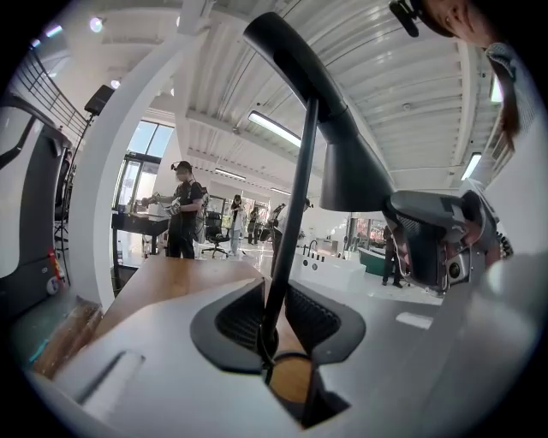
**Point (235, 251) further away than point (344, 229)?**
No

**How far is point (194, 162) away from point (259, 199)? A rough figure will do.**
Approximately 10 feet

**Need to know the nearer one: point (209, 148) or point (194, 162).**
Point (209, 148)

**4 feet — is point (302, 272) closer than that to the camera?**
No

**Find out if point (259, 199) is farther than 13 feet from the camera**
Yes

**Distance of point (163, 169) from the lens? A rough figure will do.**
Approximately 14 feet

